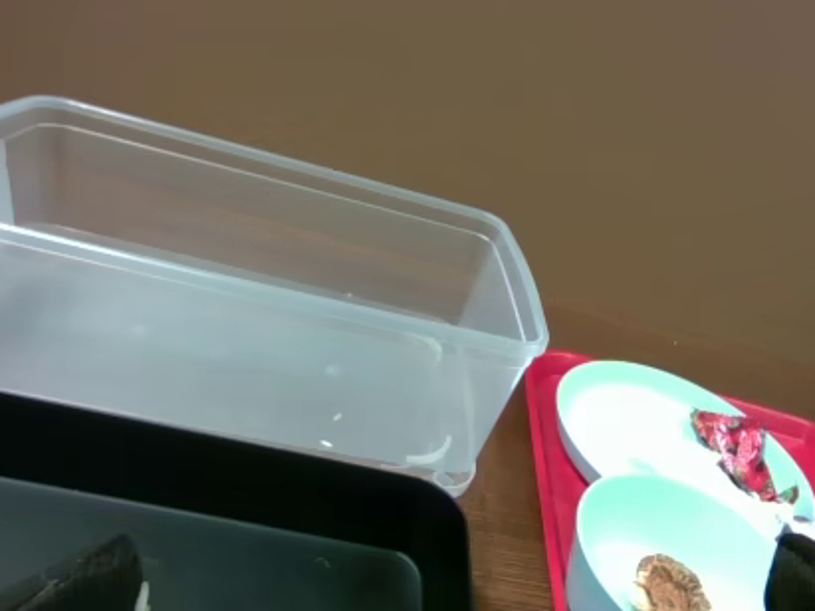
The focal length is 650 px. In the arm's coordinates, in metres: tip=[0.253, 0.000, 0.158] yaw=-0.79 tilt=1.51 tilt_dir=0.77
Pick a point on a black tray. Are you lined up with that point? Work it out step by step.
Black tray: at (223, 556)
Where the gripper would land, going straight down: below the image
Gap right in the image: about -0.056 m
Gap up in the image: about 0.131 m
Image right, in the arm's axes = (cos(yaw), sin(yaw)) = (cos(-0.79), sin(-0.79)) = (0.704, -0.710)
Image up, in the arm's axes = (-sin(yaw), cos(yaw)) = (0.710, 0.704)
Move = gap right * image right + gap up * image up = -0.056 * (0.704, -0.710) + 0.131 * (0.710, 0.704) = (0.054, 0.132) m
New position = tip + move = (0.253, 0.000) + (0.054, 0.132) = (0.307, 0.132) m
Length of the move = sqrt(0.054^2 + 0.132^2) = 0.143 m
Lined up (within 0.02 m)? 0.143 >= 0.02, so no
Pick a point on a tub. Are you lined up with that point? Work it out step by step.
Tub: at (203, 298)
Where the gripper would land, going straight down: below the image
Gap right in the image: about -0.094 m
Gap up in the image: about 0.188 m
Image right, in the arm's axes = (cos(yaw), sin(yaw)) = (cos(-0.79), sin(-0.79)) = (0.704, -0.710)
Image up, in the arm's axes = (-sin(yaw), cos(yaw)) = (0.710, 0.704)
Move = gap right * image right + gap up * image up = -0.094 * (0.704, -0.710) + 0.188 * (0.710, 0.704) = (0.067, 0.199) m
New position = tip + move = (0.253, 0.000) + (0.067, 0.199) = (0.320, 0.199) m
Length of the move = sqrt(0.067^2 + 0.199^2) = 0.210 m
Lined up (within 0.02 m)? 0.210 >= 0.02, so no
